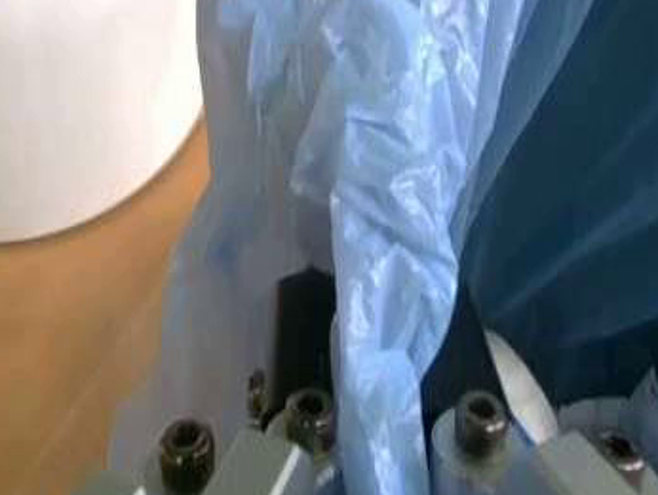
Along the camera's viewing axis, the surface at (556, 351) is 26.3 cm out.
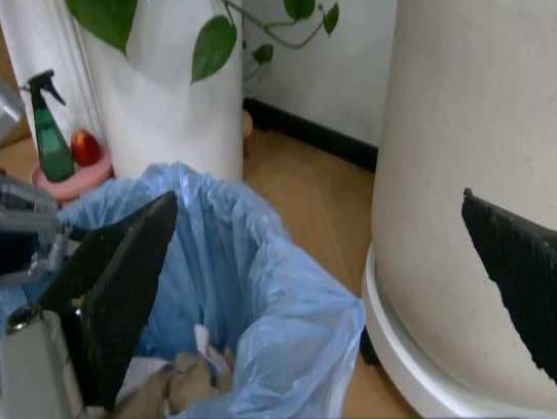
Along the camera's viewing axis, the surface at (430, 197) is 36.0 cm out.
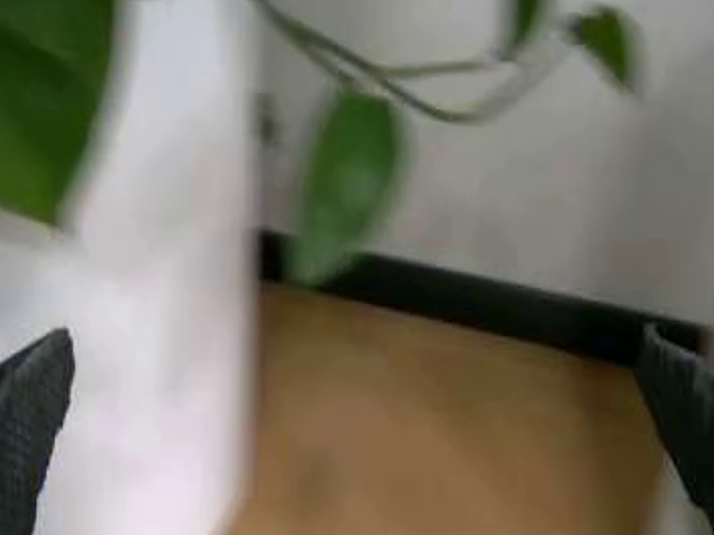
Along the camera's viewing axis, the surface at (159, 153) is 45.2 cm out.
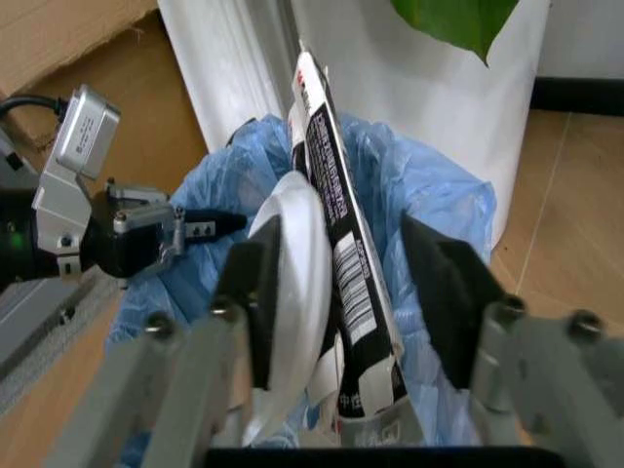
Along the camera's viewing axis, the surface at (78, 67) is 62.7 cm out.
